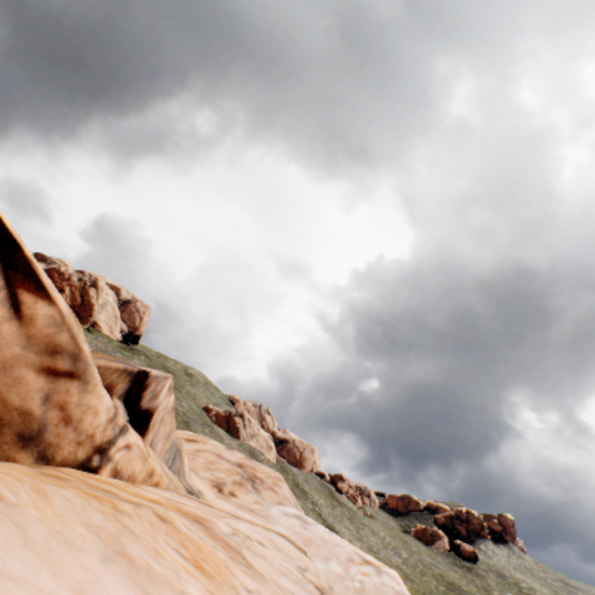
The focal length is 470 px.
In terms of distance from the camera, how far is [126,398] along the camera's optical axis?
12.3 metres

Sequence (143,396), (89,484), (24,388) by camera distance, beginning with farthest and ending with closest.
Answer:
(143,396) → (24,388) → (89,484)

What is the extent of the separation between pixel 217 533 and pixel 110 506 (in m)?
2.22

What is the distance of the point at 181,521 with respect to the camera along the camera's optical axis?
21.8 ft

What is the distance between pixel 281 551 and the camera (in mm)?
8599

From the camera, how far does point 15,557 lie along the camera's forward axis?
11.0 ft

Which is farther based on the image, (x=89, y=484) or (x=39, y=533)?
(x=89, y=484)

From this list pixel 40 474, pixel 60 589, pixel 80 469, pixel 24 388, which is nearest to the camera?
pixel 60 589

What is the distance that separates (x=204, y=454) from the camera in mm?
25933

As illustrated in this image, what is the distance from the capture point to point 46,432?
23.4 feet

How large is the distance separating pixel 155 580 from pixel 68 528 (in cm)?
96

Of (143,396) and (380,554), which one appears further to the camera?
(380,554)

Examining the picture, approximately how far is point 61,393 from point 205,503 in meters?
4.33

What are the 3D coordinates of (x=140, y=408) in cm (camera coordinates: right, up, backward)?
(-405, -297, -1253)

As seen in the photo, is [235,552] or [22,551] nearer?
[22,551]

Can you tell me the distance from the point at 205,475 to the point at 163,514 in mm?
18176

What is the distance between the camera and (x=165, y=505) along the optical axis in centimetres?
731

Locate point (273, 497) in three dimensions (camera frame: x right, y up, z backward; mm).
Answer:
(-1142, -10444, -24085)

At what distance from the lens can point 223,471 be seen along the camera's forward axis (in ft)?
81.0

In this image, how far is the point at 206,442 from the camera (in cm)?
2891

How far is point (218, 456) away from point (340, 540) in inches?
327

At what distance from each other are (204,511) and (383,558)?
2823 inches

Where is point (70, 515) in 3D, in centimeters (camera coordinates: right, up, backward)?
(-221, -217, -472)
